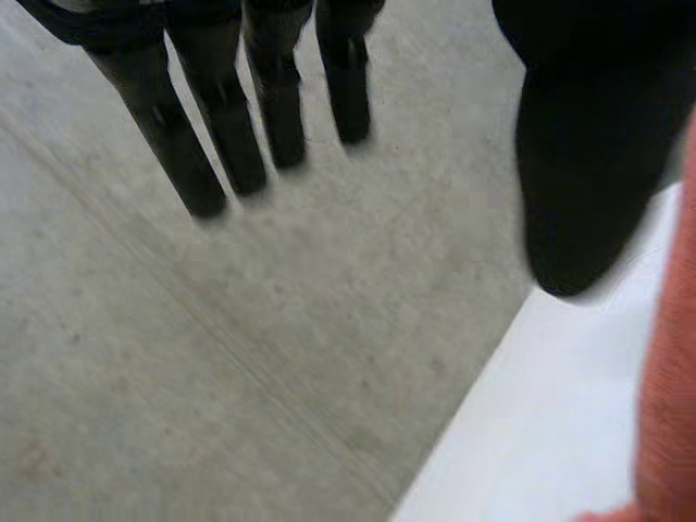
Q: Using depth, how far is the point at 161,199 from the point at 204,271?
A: 0.13m.
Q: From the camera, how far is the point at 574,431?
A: 0.46m.
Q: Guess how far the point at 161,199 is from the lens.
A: 0.65m.
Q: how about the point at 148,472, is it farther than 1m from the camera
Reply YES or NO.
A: NO.
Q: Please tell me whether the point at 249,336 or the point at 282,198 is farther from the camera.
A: The point at 282,198.
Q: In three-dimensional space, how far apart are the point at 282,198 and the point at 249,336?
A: 0.24m.
